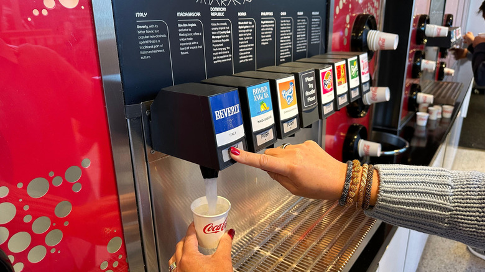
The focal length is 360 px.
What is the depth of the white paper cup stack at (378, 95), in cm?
152.1
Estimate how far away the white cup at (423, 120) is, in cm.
218.8
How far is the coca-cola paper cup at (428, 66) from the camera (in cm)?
219.7
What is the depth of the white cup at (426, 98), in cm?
222.1
